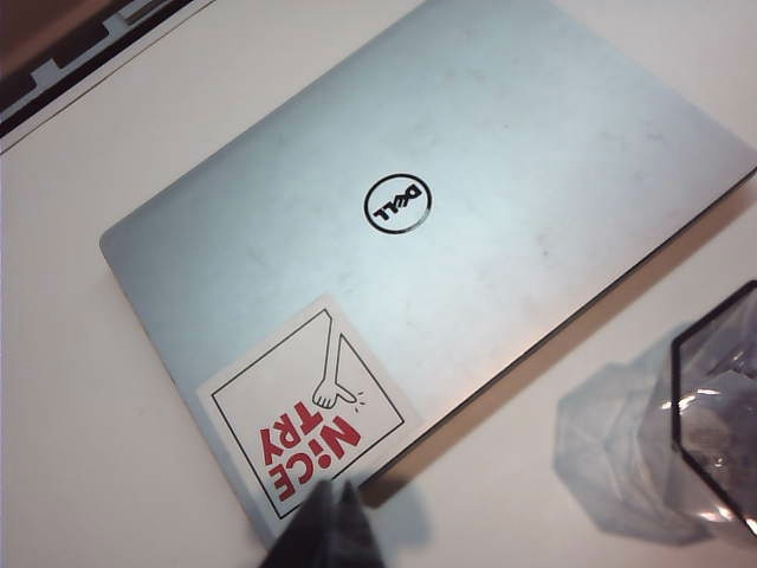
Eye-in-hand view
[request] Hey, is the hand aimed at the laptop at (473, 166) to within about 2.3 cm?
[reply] No
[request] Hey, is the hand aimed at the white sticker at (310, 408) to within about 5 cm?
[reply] No
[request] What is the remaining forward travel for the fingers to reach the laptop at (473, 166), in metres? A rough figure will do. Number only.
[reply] 0.24
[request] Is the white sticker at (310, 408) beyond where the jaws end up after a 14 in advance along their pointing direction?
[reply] No
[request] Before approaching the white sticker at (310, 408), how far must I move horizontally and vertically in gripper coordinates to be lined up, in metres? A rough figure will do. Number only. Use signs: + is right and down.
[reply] -0.03, 0.11
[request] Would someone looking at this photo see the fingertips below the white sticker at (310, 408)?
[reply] Yes
